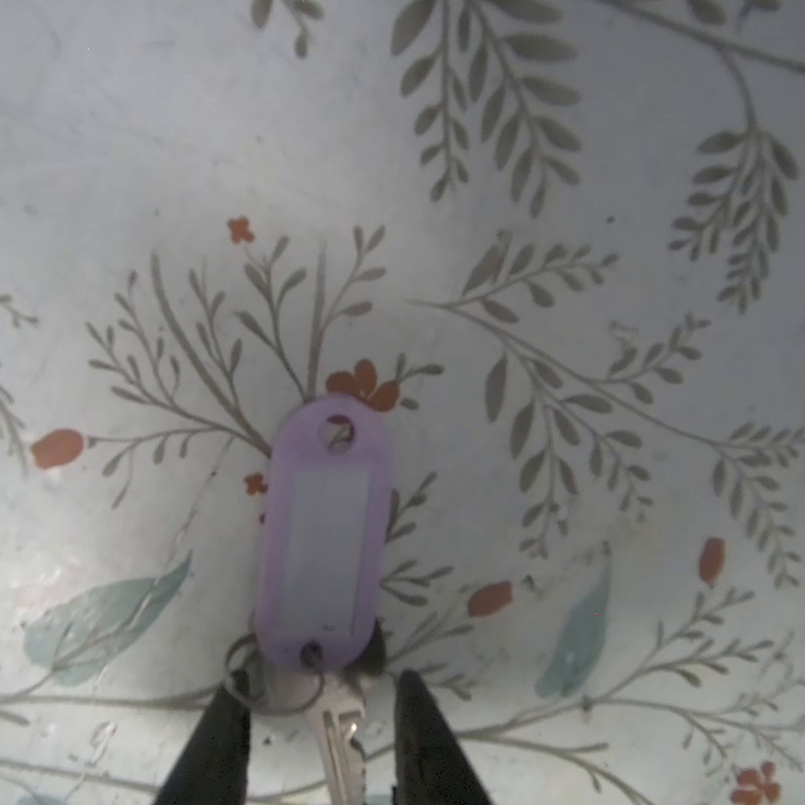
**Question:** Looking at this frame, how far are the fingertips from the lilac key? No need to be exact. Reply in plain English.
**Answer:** The distance separating the lilac key from the fingertips is 4cm.

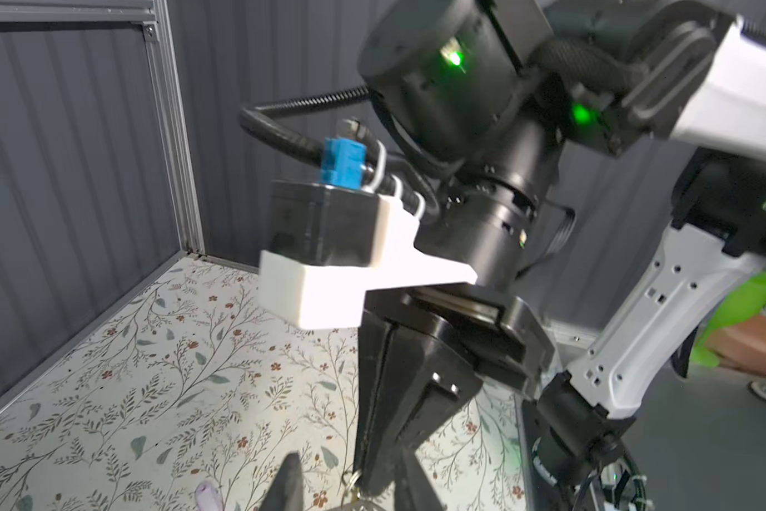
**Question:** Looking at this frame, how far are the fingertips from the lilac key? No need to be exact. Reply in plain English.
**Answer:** The distance separating the lilac key from the fingertips is 45cm.

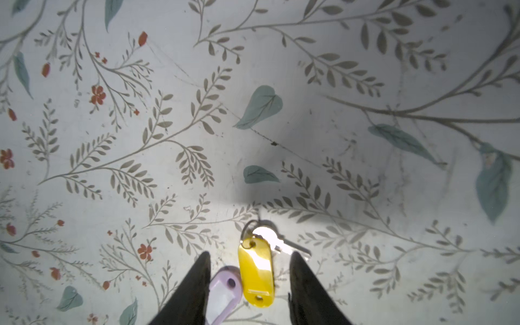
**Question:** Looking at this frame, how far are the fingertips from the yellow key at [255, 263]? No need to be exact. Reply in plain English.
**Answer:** The distance separating the yellow key at [255, 263] from the fingertips is 3cm.

